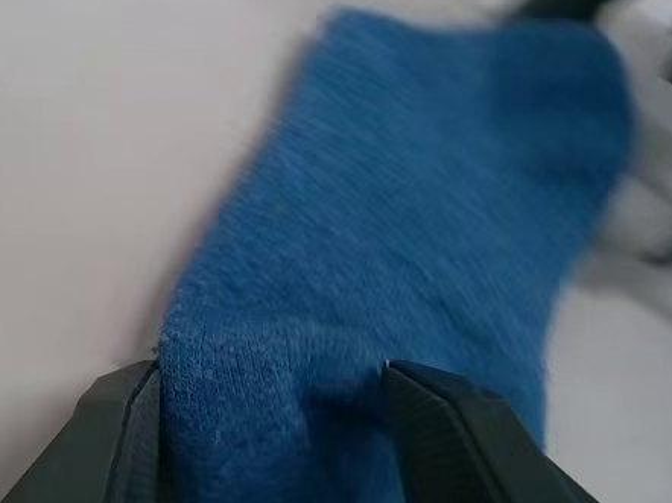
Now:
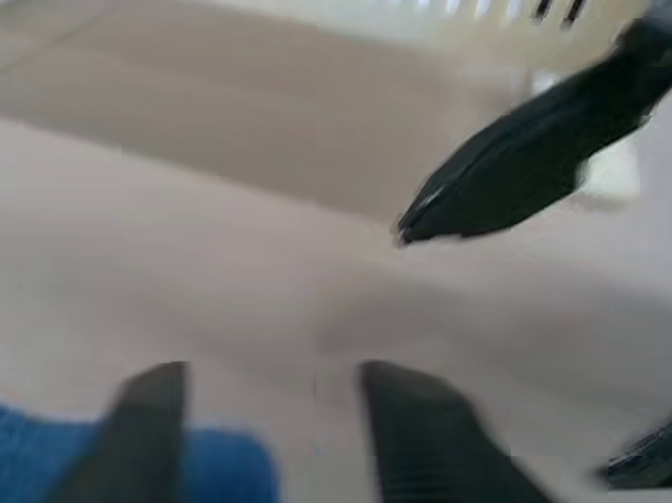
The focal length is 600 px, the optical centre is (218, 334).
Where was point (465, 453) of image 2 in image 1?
on the gripper
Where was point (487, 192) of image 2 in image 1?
out of view
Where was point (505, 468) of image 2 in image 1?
on the gripper
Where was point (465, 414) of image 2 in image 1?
on the gripper
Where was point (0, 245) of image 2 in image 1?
out of view
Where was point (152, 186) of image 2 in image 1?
out of view
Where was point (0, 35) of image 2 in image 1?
out of view
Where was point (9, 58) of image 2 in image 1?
out of view
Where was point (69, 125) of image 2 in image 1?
out of view
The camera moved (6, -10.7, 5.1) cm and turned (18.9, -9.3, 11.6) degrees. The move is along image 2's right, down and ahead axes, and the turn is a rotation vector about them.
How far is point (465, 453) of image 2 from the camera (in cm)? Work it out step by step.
Same point in image 1: it moves with the camera, so can't triangulate
Estimated depth ≈ 7.4 cm
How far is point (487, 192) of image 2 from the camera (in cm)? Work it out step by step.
Same point in image 1: out of view, so can't triangulate
Estimated depth ≈ 15.4 cm
